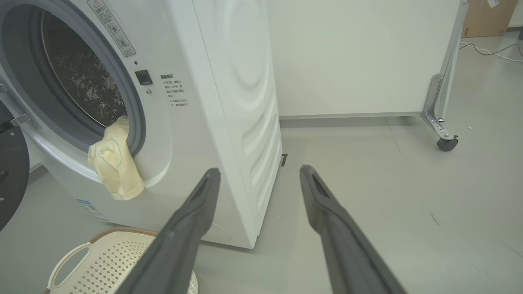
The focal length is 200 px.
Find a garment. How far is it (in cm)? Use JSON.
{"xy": [109, 158], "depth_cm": 43.7}
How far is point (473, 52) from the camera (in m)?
1.528
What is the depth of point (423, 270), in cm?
44.6
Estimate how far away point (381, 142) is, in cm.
84.7
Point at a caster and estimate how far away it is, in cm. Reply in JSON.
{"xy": [445, 144], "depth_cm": 72.8}
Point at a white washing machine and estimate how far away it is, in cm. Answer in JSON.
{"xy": [160, 60], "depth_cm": 26.6}
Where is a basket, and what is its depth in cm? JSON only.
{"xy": [119, 245], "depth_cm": 52.0}
